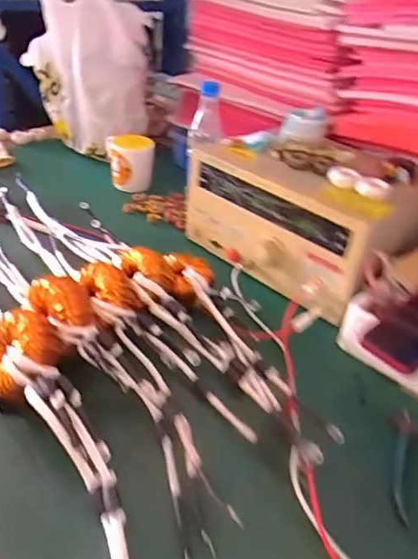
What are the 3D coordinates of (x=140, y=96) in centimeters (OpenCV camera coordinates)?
(-14.6, -39.0, 106.3)

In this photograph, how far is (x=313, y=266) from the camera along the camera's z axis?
69.1 centimetres

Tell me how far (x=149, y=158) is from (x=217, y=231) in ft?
0.90

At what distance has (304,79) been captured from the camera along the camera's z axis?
0.98 metres

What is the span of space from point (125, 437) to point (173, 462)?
0.07 meters

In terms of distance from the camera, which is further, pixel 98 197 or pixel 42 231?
pixel 98 197

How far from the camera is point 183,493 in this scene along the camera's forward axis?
1.536ft

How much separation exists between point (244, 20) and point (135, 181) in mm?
403

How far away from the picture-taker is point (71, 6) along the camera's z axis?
0.96 meters

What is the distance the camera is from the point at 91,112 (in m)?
1.04

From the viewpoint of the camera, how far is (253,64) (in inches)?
41.57

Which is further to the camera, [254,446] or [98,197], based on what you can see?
[98,197]

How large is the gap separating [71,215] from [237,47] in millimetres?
523

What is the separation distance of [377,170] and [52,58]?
70.6 cm

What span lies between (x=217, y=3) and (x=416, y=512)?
1.03m

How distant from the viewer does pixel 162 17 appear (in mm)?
1398

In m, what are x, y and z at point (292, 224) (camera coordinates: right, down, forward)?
(0.120, -0.078, 0.704)

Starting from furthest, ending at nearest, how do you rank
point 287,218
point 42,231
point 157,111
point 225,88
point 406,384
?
point 157,111
point 225,88
point 42,231
point 287,218
point 406,384

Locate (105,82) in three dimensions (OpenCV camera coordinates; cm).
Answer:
(-20.7, -39.3, 99.7)

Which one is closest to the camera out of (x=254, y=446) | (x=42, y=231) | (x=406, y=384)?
(x=254, y=446)

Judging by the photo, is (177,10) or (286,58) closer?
(286,58)

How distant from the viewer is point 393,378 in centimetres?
61.8

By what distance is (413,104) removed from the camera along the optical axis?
0.81 m
